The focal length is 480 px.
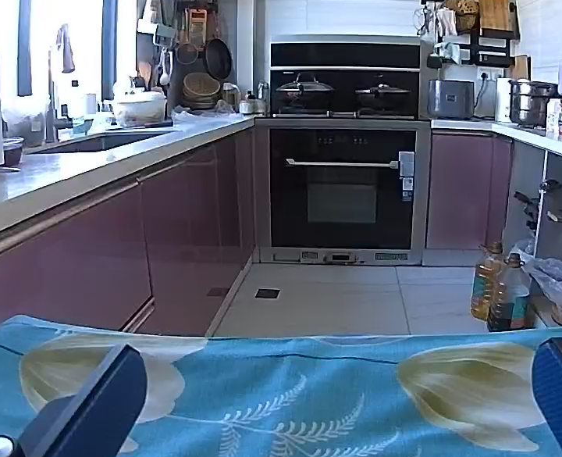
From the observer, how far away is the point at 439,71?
270.1 cm

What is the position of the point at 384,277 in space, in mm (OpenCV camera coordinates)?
(524, 253, 2408)

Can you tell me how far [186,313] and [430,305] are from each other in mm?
1136

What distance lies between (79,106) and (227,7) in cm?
148.2

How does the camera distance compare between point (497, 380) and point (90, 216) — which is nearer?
point (497, 380)

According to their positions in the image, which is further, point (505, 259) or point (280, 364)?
point (505, 259)

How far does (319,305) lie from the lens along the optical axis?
2.140 meters

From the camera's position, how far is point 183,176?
147.2 cm

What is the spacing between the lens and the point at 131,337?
16.07 inches

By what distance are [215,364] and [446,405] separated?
182 mm

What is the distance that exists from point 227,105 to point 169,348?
2517mm

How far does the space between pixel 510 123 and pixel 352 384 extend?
2.167 meters

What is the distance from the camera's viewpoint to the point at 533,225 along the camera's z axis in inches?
69.84

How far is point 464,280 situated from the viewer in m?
2.321

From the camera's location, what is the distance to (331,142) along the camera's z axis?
95.51 inches

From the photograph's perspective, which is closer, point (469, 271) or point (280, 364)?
point (280, 364)

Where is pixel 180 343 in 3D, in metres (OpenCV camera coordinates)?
(-0.087, 0.098, 0.398)

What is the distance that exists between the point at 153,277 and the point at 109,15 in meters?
1.609

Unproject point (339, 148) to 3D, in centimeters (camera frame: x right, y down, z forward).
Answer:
(29.5, -41.1, 242.7)

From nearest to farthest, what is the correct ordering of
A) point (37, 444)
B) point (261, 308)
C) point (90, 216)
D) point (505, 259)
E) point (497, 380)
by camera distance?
point (37, 444) < point (497, 380) < point (90, 216) < point (505, 259) < point (261, 308)

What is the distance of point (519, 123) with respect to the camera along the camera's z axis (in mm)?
2029

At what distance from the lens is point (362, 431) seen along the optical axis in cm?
30.5

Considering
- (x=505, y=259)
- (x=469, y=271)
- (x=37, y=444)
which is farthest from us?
(x=469, y=271)
